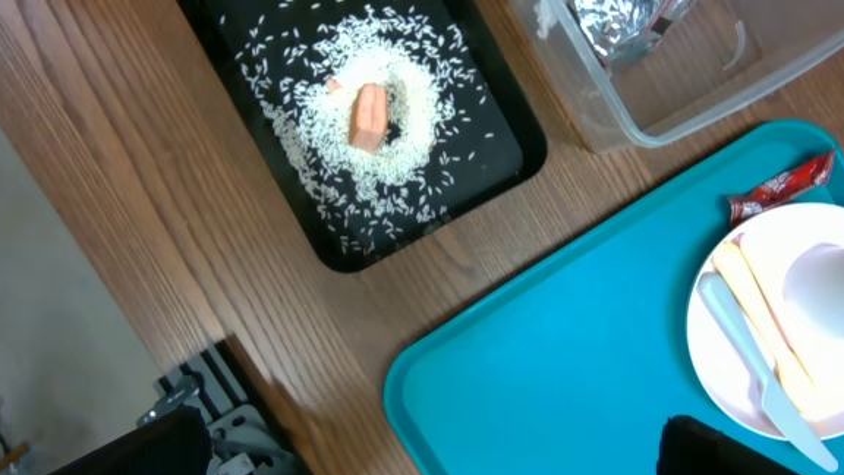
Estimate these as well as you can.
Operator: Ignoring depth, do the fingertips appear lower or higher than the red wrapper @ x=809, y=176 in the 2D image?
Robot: lower
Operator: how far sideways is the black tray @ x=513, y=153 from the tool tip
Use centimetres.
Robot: 6.2 centimetres to the right
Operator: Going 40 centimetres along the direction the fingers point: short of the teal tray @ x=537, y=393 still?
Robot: no
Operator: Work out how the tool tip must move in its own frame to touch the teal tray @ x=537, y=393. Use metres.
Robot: 0.083 metres to the right / 0.192 metres down / 0.232 metres forward
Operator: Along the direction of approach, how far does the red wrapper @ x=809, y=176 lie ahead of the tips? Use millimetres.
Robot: 289 millimetres
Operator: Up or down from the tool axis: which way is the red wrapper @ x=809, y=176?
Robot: down
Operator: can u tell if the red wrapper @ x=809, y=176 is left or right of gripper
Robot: right
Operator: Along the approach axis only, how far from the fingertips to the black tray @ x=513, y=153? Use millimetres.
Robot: 308 millimetres
